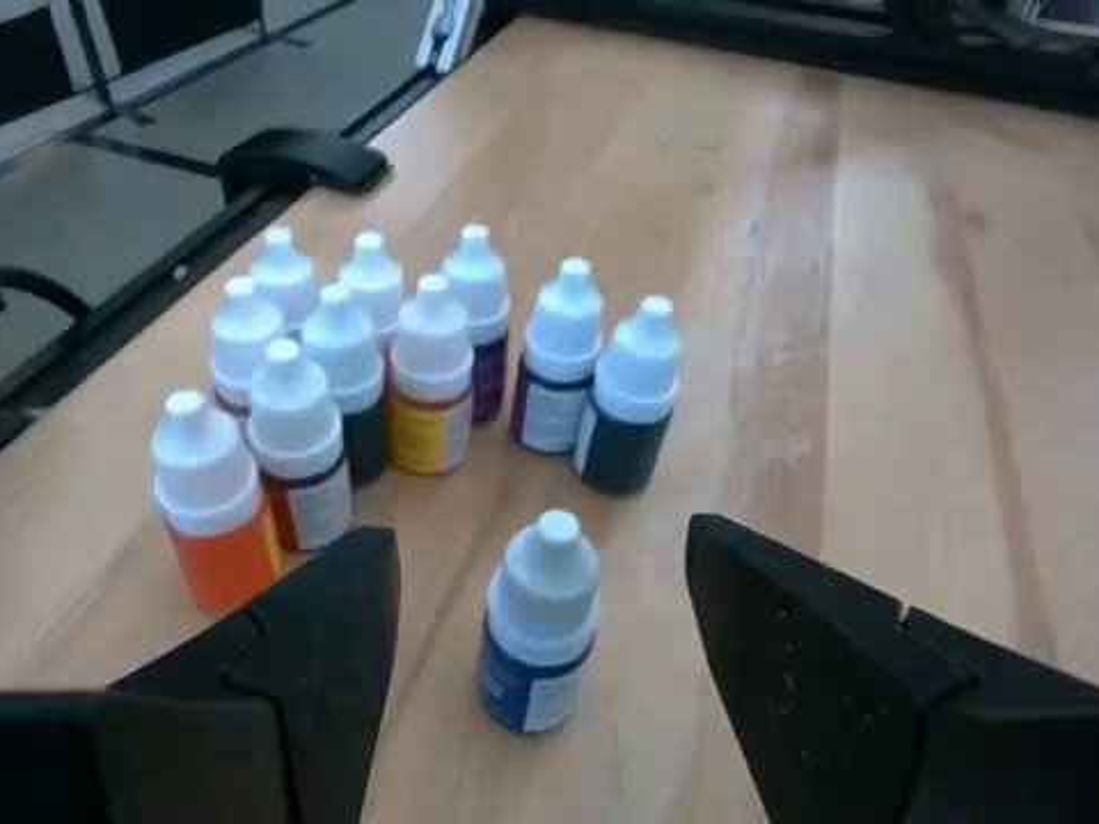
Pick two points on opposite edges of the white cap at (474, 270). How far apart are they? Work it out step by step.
Real size ≈ 2.4 cm
Edges: (460, 235), (501, 335)
Size in the image = √((501 − 460)² + (335 − 235)²) = 108 px
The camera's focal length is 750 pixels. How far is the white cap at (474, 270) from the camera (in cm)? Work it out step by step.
Depth = focal length × real size ÷ size in the image = 750 × 2.4 ÷ 108 = 16.7 cm
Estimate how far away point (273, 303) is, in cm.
15.4
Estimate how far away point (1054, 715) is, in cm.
4.8
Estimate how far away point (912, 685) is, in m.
0.061
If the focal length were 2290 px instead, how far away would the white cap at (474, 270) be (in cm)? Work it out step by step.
Depth = focal length × real size ÷ size in the image = 2290 × 2.4 ÷ 108 = 50.9 cm
